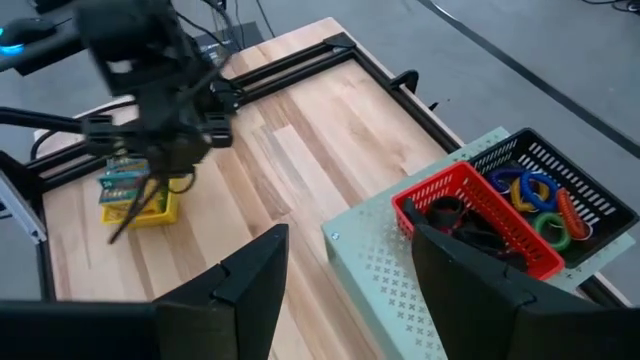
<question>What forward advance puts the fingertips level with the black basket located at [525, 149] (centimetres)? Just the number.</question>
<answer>32.4</answer>
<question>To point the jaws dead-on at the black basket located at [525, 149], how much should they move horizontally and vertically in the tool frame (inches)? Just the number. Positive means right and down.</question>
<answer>+10.3, +2.2</answer>
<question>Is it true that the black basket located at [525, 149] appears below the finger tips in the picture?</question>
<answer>no</answer>
